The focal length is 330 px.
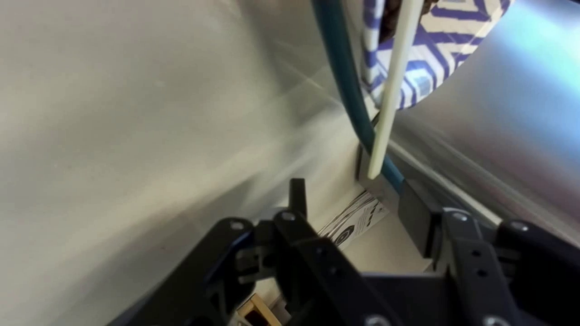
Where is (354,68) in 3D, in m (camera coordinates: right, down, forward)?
(0.022, -0.035, 0.119)

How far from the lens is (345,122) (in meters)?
0.226

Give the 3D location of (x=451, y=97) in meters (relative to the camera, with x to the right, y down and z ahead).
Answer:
(0.118, -0.050, 0.245)

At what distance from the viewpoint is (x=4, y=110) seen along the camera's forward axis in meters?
0.082

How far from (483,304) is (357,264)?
1.299ft

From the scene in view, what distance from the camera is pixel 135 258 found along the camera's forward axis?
6.28 inches

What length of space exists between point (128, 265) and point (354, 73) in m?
0.136

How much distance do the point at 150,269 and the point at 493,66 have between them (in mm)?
275

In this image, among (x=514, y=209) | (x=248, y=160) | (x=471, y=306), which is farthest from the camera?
(x=514, y=209)

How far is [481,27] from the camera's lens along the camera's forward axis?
182mm

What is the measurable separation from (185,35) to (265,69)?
4.1 cm

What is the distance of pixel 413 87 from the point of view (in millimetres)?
166

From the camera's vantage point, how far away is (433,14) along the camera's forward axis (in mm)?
183

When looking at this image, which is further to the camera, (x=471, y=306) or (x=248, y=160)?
(x=248, y=160)

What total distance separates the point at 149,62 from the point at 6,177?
0.051 metres

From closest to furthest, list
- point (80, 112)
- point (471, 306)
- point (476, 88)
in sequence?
point (471, 306) < point (80, 112) < point (476, 88)

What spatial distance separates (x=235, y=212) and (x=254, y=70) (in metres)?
0.097

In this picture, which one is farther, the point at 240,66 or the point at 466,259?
the point at 240,66

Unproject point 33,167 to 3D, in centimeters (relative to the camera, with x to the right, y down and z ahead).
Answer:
(-7.5, 0.1, 9.6)

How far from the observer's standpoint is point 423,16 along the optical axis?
182 millimetres

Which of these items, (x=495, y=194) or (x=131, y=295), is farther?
(x=495, y=194)

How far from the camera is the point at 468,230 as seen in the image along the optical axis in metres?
0.116

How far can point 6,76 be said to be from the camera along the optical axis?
7.8cm
